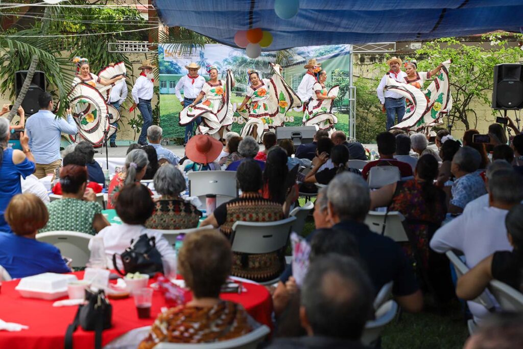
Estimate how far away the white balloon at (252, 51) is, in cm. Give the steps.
Edges: (245, 51), (261, 51)
Physical span ~ 19.7 cm
Span in the image = 261 - 245 = 16 px
Focal length ~ 660 px
Depth = focal length * physical span / span in the image = 660 * 19.7 / 16 = 812.6 cm
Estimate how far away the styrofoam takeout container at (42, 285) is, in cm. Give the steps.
Edges: (19, 280), (77, 280)
Physical span ~ 22.3 cm
Span in the image = 77 - 19 = 58 px
Depth = focal length * physical span / span in the image = 660 * 22.3 / 58 = 253.8 cm
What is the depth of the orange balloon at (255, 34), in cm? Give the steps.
Edges: (246, 35), (263, 35)
Physical span ~ 20.3 cm
Span in the image = 263 - 246 = 17 px
Depth = focal length * physical span / span in the image = 660 * 20.3 / 17 = 788.1 cm
